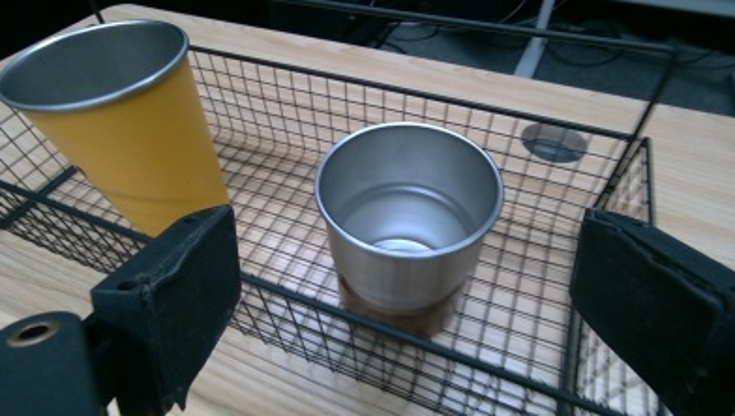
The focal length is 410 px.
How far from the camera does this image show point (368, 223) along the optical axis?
9.23 inches

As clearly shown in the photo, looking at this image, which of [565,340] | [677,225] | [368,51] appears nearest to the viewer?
[565,340]

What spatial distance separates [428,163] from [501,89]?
200 mm

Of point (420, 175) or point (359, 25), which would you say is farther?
point (359, 25)

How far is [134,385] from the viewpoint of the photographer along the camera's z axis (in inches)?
2.52

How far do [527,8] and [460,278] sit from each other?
188.4 cm

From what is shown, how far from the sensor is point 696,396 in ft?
0.210

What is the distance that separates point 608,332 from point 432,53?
1676 millimetres

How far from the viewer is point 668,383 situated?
0.226ft

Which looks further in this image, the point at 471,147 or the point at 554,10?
the point at 554,10

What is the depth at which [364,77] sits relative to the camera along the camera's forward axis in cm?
38.7

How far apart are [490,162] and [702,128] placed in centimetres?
26.1

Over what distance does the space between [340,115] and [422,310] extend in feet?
0.711

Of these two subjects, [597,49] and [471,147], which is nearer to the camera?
[471,147]

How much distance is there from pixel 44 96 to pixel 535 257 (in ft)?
0.930

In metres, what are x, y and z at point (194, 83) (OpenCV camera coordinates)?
(-0.090, -0.064, 0.211)

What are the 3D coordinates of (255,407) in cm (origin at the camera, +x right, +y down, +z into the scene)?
(-5.4, 9.6, 19.4)

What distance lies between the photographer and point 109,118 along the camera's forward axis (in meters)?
0.176

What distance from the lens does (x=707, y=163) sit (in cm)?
29.3

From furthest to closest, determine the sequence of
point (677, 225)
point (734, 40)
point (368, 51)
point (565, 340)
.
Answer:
point (734, 40), point (368, 51), point (677, 225), point (565, 340)

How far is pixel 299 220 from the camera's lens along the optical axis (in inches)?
10.67

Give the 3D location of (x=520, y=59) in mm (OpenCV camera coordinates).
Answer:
(586, -571, 1558)

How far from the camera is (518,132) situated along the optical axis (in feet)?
1.067
